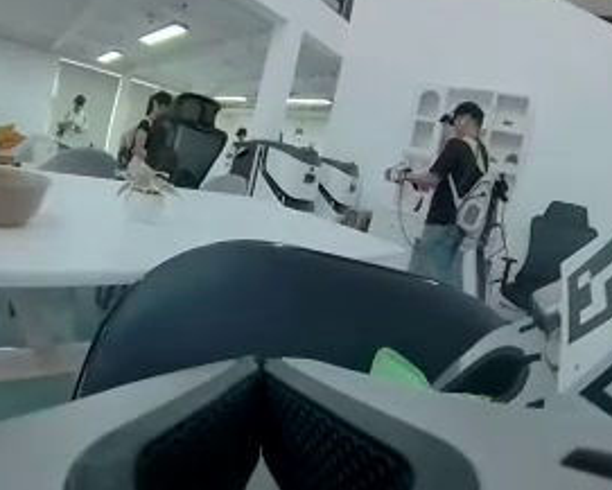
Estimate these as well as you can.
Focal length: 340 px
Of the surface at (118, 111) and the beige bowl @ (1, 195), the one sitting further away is the surface at (118, 111).
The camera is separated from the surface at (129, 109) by 470 centimetres.
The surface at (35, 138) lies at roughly 424 centimetres from the camera.
